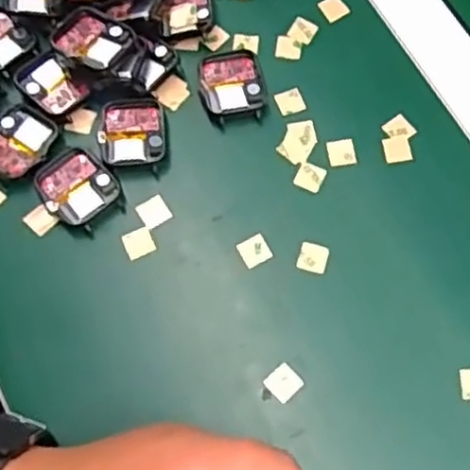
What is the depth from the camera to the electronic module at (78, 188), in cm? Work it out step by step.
Edge pixels: (55, 157), (100, 217)
Actual span across the line of sight ≈ 4.2 cm
Span in pixels = √((100 - 55)² + (217 - 157)²) = 75 px
Focal length ≈ 710 px
Depth = focal length · actual span / span in pixels = 710 · 4.2 / 75 = 39.8 cm
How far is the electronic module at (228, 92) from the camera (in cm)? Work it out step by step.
Edge pixels: (221, 53), (221, 125)
Actual span across the line of sight ≈ 4.4 cm
Span in pixels = 125 - 53 = 72 px
Depth = focal length · actual span / span in pixels = 710 · 4.4 / 72 = 43.4 cm
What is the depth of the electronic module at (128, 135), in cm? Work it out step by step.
Edge pixels: (132, 99), (132, 169)
Actual span across the line of sight ≈ 4.1 cm
Span in pixels = 169 - 99 = 70 px
Depth = focal length · actual span / span in pixels = 710 · 4.1 / 70 = 41.6 cm
